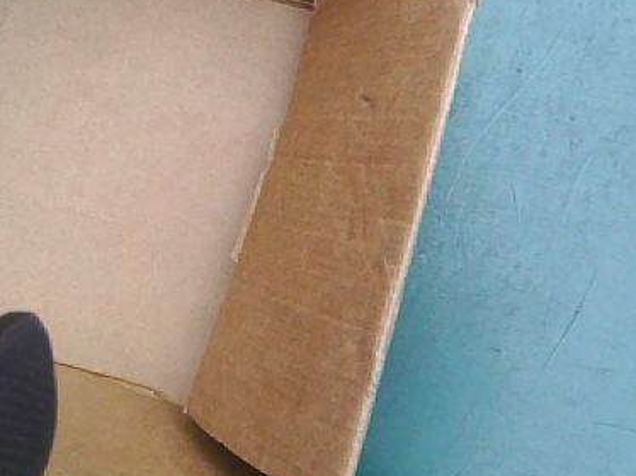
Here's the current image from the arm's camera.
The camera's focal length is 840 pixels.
In the left-right direction, how far is the box at pixel (157, 136) from the fingers? No need to be exact. Don't use digits. nine centimetres to the left
remaining TCP advance to the box at pixel (157, 136)? No need to be exact. Don't use digits. twenty-three centimetres
